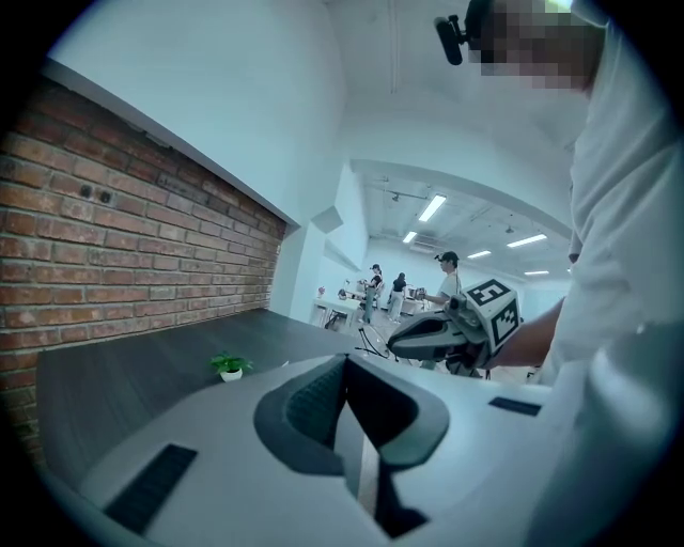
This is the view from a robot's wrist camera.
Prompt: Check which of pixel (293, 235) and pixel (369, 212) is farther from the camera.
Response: Comparing pixel (293, 235) with pixel (369, 212), the object at greater depth is pixel (369, 212).

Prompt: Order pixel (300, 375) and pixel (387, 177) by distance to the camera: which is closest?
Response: Weighing pixel (300, 375) against pixel (387, 177) for camera distance, the nearer is pixel (300, 375).

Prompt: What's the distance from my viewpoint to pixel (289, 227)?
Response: Measured from the camera, pixel (289, 227) is 117.0 cm away.

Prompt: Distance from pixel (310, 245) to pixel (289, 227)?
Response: Pixel (310, 245) lies at a distance from pixel (289, 227) of about 21.6 cm.

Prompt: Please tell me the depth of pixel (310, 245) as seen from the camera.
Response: Measured from the camera, pixel (310, 245) is 124.7 cm away.

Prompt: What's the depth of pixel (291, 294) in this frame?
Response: The distance between the camera and pixel (291, 294) comes out to 114.3 cm.

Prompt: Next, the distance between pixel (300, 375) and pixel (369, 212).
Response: Going straight from pixel (300, 375) to pixel (369, 212) covers 440.7 cm.

